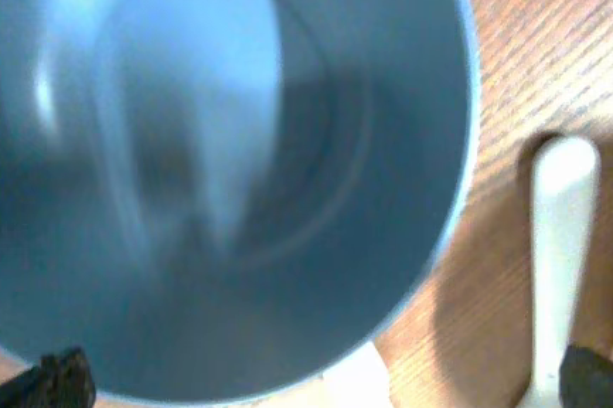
Query: left or right of the jaws: the spoon
Result: Right
Query: wrist view, how much up or down to line the jaws with the spoon? Roughly is fine.
Result: 18mm up
Query: What depth would a depth sensor at the camera report for the spoon? Roughly is fine.
Result: 159mm
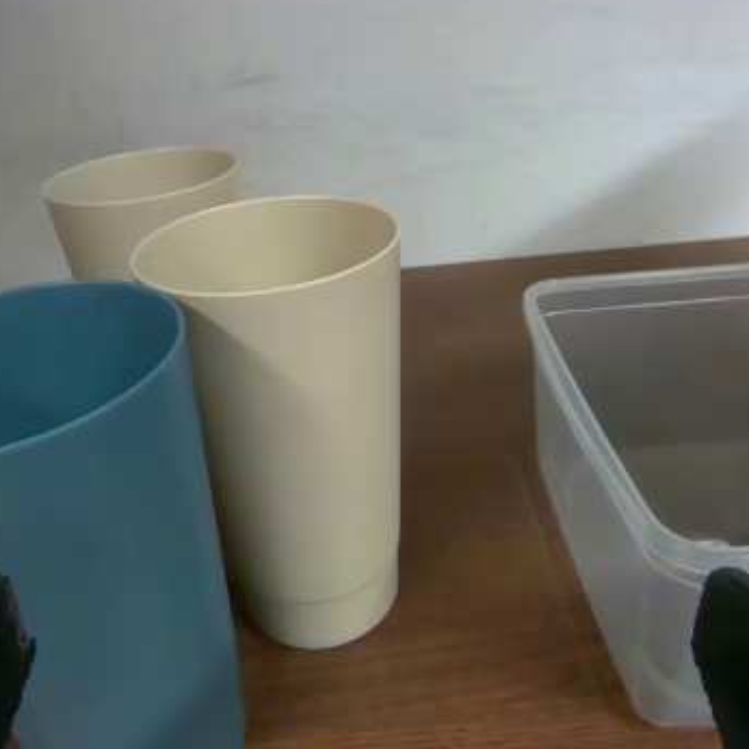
Query: left or right of the jaws: the blue cup near column 3, row 414
Result: Left
Query: What depth would a depth sensor at the camera report for the blue cup near column 3, row 414? Roughly is fine.
Result: 224mm
